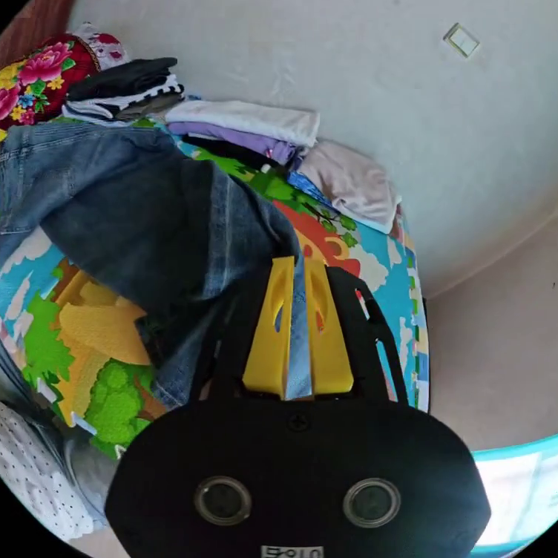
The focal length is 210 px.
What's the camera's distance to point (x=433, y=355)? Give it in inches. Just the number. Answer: 46.1
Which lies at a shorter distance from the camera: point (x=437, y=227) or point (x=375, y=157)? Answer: point (x=375, y=157)
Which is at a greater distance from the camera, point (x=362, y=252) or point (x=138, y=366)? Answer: point (x=362, y=252)
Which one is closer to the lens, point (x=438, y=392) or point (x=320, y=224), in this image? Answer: point (x=320, y=224)
